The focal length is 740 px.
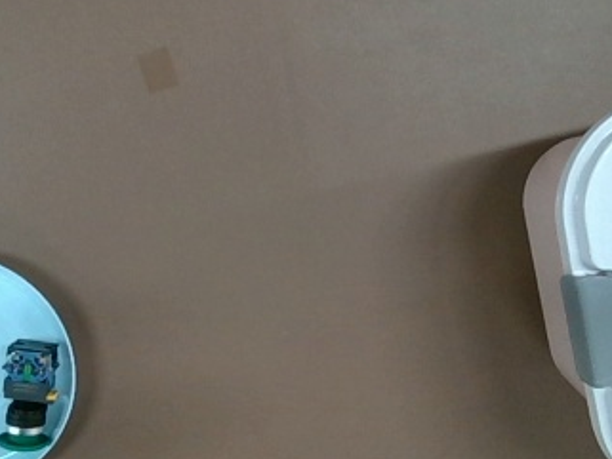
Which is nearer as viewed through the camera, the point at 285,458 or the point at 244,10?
the point at 244,10

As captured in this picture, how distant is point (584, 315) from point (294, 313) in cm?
21.8

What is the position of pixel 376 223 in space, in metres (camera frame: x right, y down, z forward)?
(0.052, -0.004, 0.564)

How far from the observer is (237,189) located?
21.74 inches

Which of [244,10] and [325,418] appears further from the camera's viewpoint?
[325,418]

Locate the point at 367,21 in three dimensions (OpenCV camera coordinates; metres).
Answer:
(0.044, -0.152, 0.546)

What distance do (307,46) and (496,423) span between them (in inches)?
12.75

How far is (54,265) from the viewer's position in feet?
1.797

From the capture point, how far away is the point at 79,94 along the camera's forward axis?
0.535 metres

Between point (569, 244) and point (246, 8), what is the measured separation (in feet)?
0.913

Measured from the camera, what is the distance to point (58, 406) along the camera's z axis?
21.57 inches

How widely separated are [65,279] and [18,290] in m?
0.037

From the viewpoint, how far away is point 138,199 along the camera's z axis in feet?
1.795

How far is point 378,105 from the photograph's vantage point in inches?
21.80

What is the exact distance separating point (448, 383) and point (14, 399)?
328 mm

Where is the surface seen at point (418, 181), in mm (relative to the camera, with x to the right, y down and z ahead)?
(83, -36, 562)

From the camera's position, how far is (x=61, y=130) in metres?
0.537

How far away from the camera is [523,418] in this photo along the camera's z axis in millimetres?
589

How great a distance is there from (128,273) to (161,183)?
0.073 meters

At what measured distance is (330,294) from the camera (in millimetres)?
567

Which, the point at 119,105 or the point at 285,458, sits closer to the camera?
the point at 119,105
